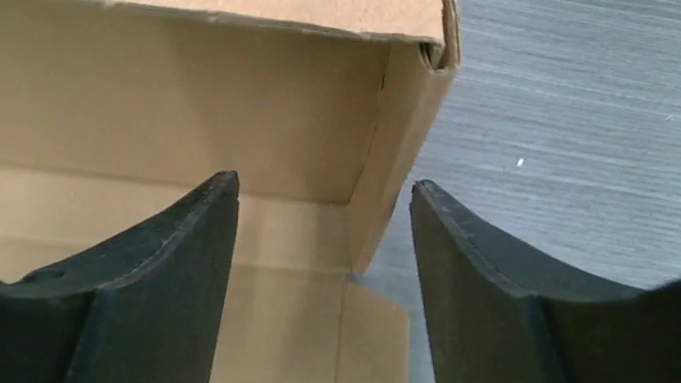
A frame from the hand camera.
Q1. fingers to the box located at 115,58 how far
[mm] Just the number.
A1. 72

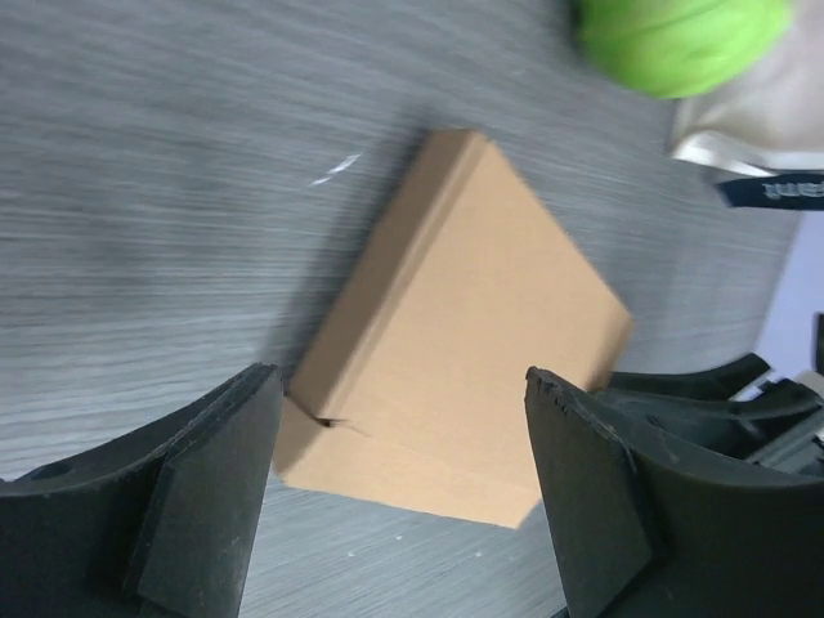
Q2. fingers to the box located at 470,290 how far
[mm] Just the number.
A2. 85

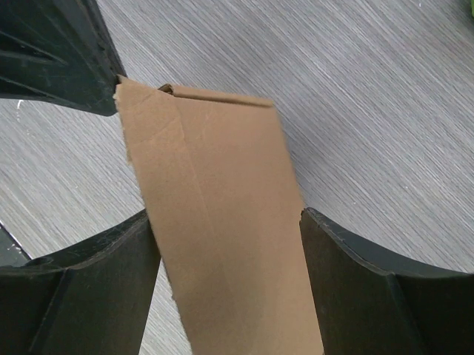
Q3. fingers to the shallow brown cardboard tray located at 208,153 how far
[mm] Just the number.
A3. 33

